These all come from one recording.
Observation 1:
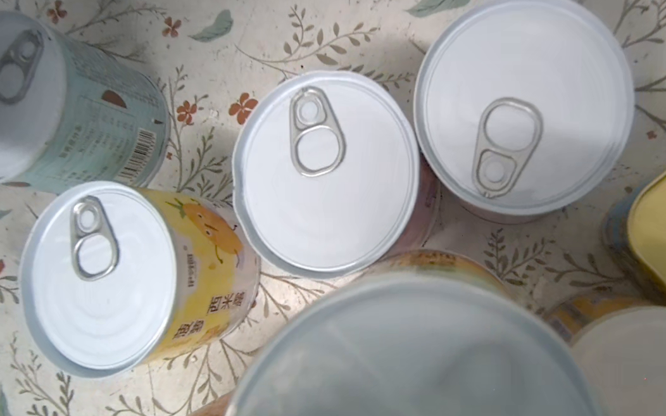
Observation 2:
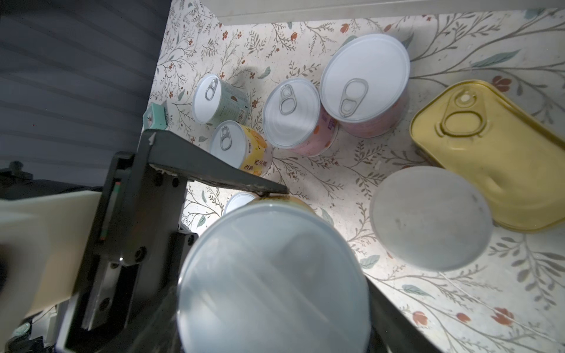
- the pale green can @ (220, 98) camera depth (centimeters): 29
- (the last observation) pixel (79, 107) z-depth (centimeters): 52
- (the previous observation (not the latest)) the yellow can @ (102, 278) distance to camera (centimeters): 20
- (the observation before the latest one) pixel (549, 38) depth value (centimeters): 14
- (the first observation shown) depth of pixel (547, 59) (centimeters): 14
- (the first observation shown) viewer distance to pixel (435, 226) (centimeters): 21
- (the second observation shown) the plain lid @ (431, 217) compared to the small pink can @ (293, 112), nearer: plain lid
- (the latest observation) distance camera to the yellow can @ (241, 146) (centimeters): 26
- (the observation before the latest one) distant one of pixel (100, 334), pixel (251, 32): pixel (251, 32)
